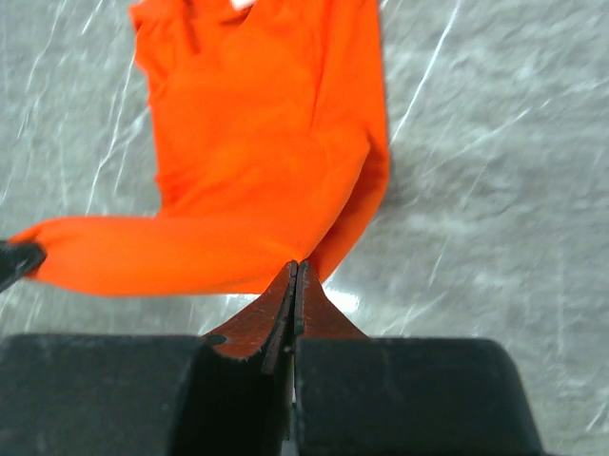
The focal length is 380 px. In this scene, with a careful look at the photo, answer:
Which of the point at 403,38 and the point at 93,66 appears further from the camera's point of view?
the point at 93,66

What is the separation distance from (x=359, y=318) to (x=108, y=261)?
0.204 metres

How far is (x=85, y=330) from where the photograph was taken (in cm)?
42.4

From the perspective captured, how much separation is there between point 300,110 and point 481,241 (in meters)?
0.190

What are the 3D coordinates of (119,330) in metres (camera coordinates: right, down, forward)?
(-0.212, 0.115, 0.409)

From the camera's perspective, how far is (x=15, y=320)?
456mm

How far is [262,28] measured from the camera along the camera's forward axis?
338mm

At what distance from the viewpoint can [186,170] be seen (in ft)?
1.208

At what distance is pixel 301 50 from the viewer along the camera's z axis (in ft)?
1.082

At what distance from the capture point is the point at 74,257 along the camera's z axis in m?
0.240

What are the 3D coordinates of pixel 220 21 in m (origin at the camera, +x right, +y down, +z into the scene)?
(-0.087, -0.195, 0.353)

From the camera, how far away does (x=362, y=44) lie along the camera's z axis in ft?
1.042

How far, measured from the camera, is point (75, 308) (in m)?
0.427

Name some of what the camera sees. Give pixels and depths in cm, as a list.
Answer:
- fabric (266,142): 34.1 cm

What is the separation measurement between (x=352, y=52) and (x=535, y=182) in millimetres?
182

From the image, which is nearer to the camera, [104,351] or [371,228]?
[104,351]

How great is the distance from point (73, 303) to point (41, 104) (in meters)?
0.236

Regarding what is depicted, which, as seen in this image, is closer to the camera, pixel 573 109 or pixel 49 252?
pixel 49 252
